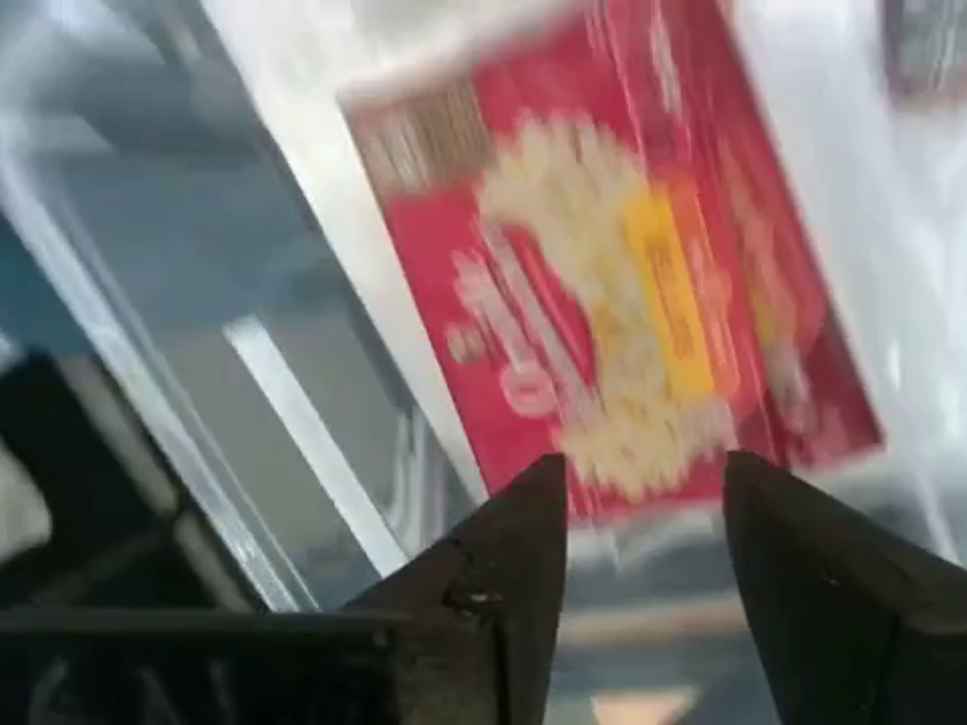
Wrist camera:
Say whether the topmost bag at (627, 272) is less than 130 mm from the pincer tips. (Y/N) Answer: Y
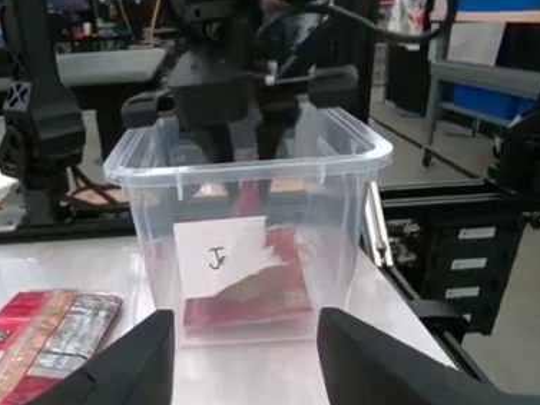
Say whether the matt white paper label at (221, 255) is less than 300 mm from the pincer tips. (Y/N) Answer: Y
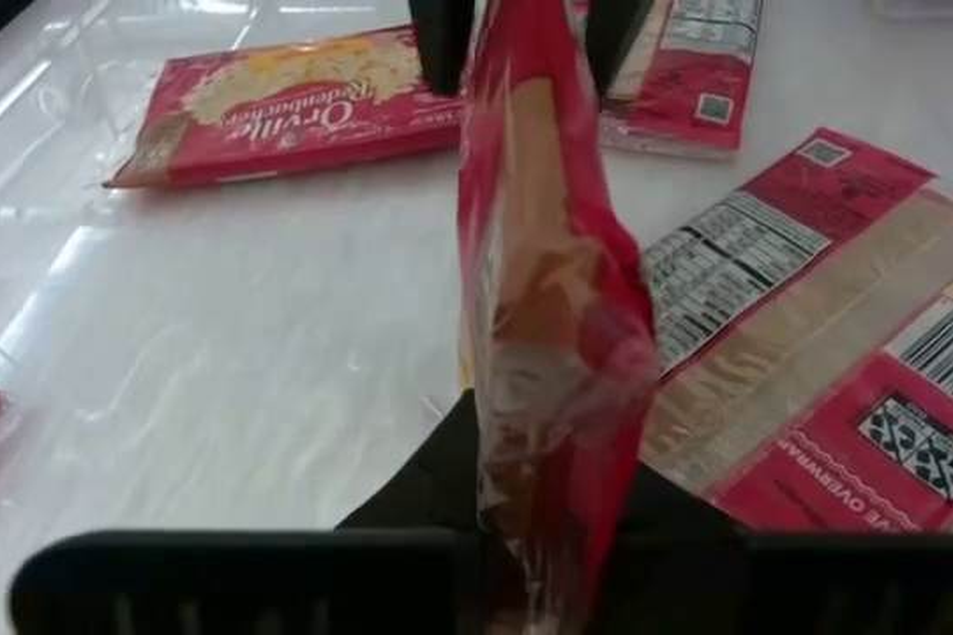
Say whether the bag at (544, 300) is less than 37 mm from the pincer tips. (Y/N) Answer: N
